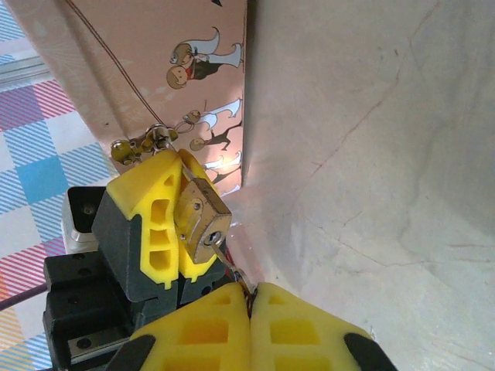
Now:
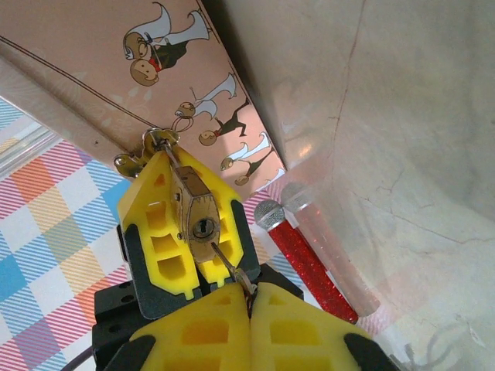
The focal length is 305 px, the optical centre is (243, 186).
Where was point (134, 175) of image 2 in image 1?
[123, 162]
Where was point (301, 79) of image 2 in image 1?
[297, 129]
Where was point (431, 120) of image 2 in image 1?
[391, 186]
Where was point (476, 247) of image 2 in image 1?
[395, 269]
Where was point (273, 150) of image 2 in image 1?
[240, 168]
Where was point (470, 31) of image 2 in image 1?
[427, 150]
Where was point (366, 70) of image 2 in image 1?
[357, 144]
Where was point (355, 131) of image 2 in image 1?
[331, 178]
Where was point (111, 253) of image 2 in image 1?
[12, 234]
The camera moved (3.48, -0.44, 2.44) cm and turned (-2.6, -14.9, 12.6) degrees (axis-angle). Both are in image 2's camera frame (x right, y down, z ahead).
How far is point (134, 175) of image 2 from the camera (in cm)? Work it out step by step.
In image 1: (123, 162)
Lens distortion: small
Without the rotation = (123, 162) rotated by (2.6, 14.9, -12.6) degrees = (203, 167)
Shift in x = 203 - 134 = 69 px
Pixels from centre = 203 - 243 = -40 px
Depth = (focal length * move right - pixels from centre * move ahead) / shift = (305 * 3.48 - (-40) * 2.44) / 69 = (1061.4 - (-97.6)) / 69 = 1159 / 69 = 16.8 cm
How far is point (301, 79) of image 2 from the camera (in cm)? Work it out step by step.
In image 1: (297, 129)
Lens distortion: small
Without the rotation = (297, 129) rotated by (2.6, 14.9, -12.6) degrees = (368, 89)
Shift in x = 368 - 301 = 67 px
Pixels from centre = 368 - 243 = 125 px
Depth = (focal length * move right - pixels from centre * move ahead) / shift = (305 * 3.48 - 125 * 2.44) / 67 = (1061.4 - 305) / 67 = 756.4 / 67 = 11.3 cm
